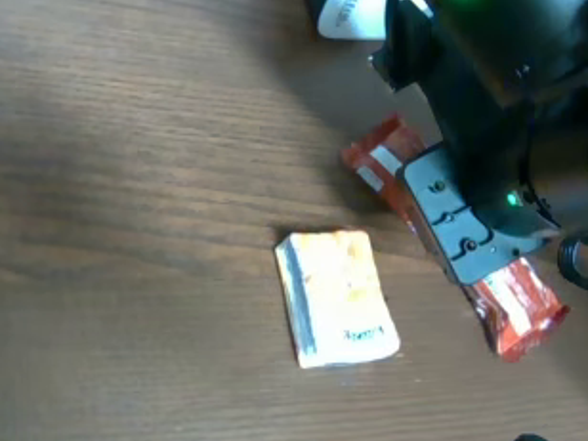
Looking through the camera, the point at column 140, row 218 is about 348 millimeters away.
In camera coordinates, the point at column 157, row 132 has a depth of 376 millimeters.
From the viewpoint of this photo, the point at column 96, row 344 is 309 millimeters away.
